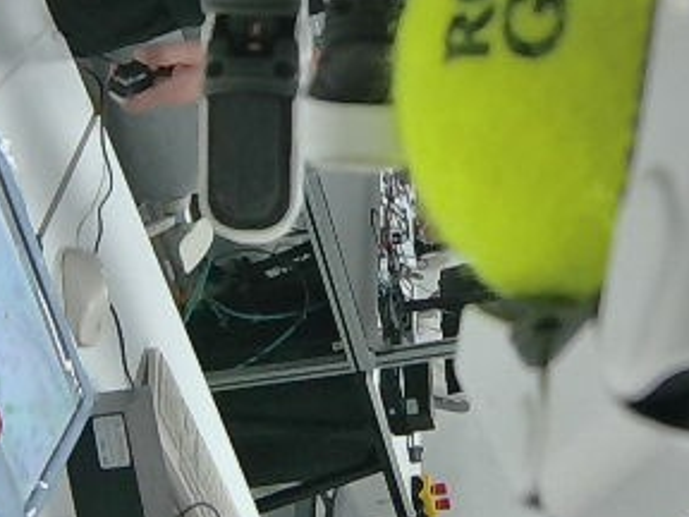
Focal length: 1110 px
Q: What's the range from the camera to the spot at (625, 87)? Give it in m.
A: The depth is 0.087 m.
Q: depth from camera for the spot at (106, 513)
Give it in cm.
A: About 107.7 cm.
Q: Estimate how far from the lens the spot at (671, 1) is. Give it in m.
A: Approximately 0.074 m.
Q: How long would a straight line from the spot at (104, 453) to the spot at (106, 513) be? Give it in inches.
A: Somewhere around 2.2 in.
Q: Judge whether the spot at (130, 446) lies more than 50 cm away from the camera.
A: yep
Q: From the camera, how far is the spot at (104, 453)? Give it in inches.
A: The depth is 42.4 in.
